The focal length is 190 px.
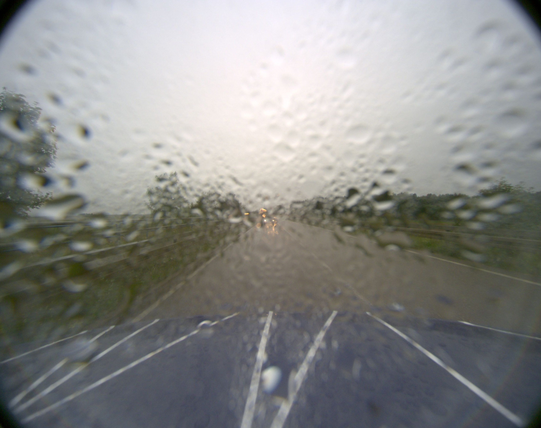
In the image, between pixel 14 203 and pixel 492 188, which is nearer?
pixel 14 203

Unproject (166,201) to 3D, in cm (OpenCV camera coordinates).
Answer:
(-969, -137, 1748)

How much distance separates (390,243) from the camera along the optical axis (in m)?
9.27

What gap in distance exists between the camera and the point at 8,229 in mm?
7104

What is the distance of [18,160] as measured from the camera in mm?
6684

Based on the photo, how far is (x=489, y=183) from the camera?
9908mm

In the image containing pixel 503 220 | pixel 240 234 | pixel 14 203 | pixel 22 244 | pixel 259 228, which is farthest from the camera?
pixel 259 228

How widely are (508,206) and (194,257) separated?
15.2 metres

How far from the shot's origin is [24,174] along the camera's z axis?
23.7 feet

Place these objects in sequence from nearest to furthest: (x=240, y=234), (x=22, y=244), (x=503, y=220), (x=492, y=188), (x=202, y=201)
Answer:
1. (x=22, y=244)
2. (x=503, y=220)
3. (x=492, y=188)
4. (x=240, y=234)
5. (x=202, y=201)

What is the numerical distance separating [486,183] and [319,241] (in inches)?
358

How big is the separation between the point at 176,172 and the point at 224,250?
12.8 meters

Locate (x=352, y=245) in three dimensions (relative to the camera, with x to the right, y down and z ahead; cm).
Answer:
(394, 144, 932)

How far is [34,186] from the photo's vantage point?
7.56m

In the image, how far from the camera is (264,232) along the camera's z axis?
56.4ft

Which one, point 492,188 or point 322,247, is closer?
point 322,247

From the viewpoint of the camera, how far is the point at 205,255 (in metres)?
7.37

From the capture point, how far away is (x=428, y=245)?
23.8ft

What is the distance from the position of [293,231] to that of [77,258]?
14028 mm

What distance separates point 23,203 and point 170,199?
1005cm

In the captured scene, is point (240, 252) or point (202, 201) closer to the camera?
point (240, 252)

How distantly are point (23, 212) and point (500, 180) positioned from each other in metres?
22.1

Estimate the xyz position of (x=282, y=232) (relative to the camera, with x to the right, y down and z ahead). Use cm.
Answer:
(101, 145, 1725)
